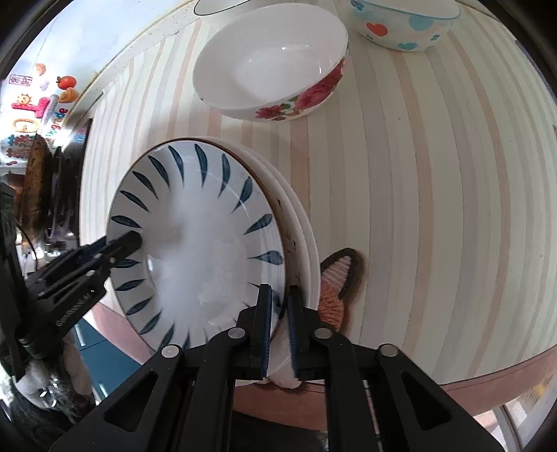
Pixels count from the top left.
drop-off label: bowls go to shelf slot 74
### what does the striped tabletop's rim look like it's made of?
brown wood, by the look of it

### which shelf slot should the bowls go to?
slot 74

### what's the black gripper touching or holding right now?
the white dish with blue marks

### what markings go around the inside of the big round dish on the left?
it has a ring of dark blue leaf-shaped dashes around the inside.

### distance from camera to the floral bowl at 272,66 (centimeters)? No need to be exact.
15

